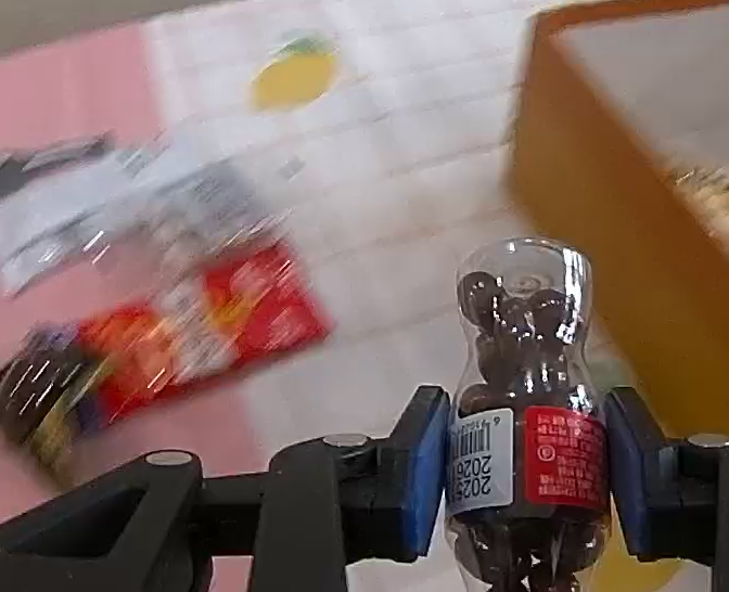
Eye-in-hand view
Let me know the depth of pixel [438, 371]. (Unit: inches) 14.9 in
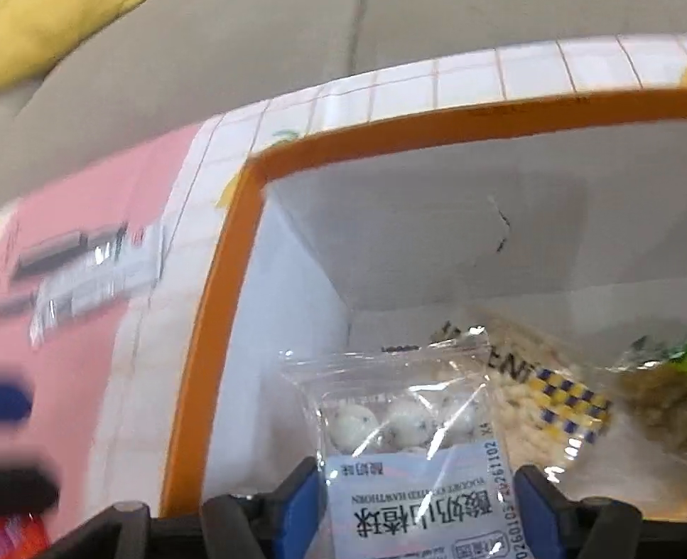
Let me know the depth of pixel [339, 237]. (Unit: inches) 9.0 in
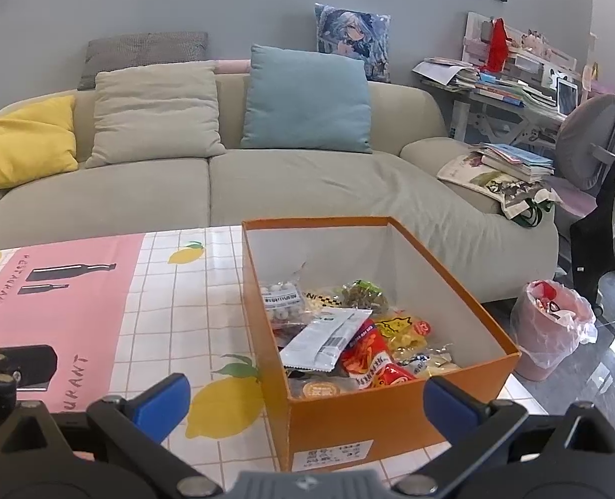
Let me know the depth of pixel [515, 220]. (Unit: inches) 38.4 in
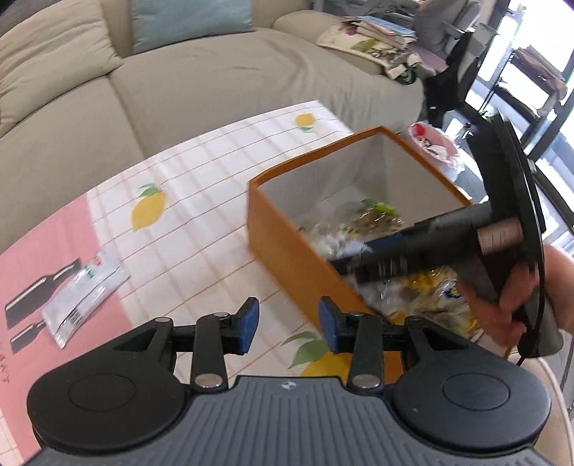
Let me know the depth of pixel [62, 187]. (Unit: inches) 13.5 in
